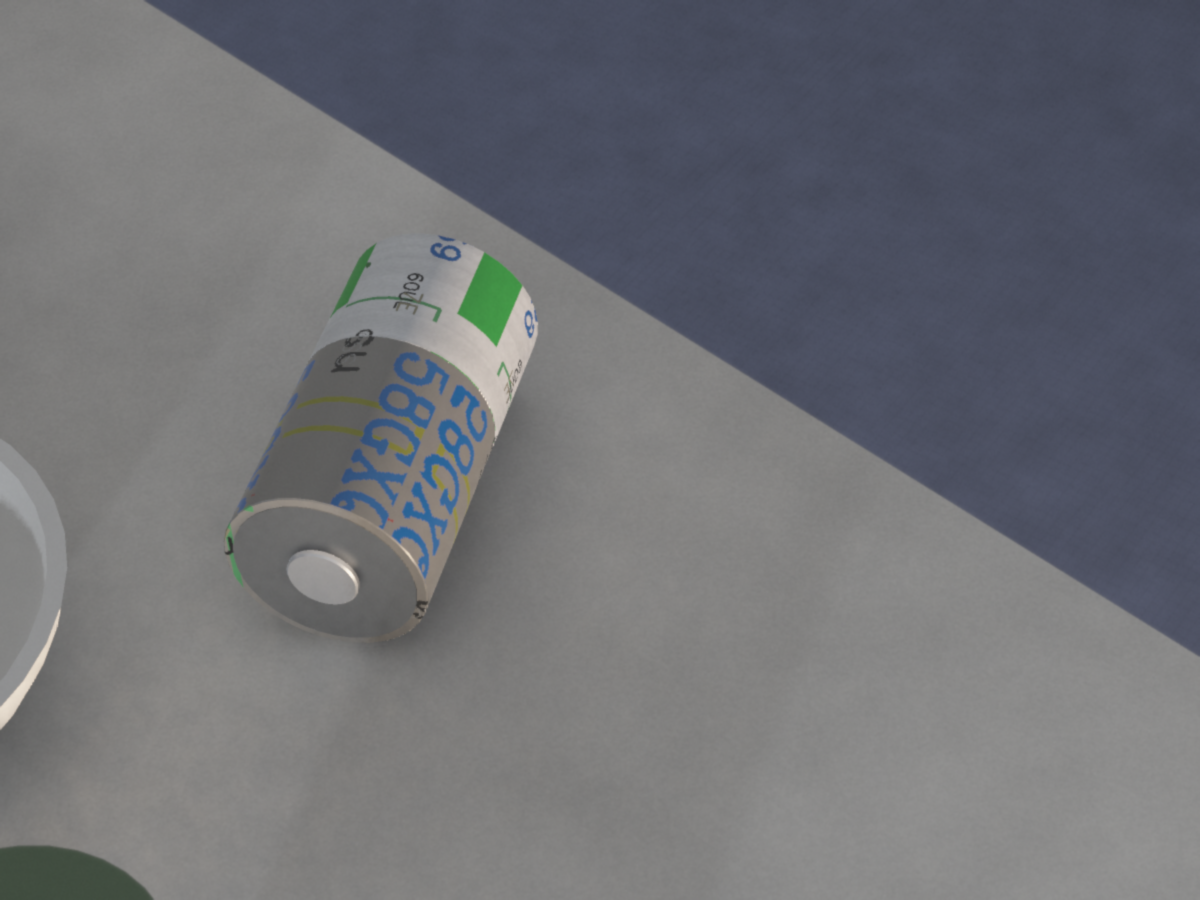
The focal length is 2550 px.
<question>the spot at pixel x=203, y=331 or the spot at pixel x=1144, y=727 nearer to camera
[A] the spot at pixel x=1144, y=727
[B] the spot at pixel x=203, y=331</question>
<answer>[A] the spot at pixel x=1144, y=727</answer>
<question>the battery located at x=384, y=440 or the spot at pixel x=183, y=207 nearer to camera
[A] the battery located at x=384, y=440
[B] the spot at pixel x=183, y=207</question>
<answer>[A] the battery located at x=384, y=440</answer>
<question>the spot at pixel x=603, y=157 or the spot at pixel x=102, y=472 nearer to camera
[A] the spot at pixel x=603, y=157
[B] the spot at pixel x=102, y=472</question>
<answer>[B] the spot at pixel x=102, y=472</answer>
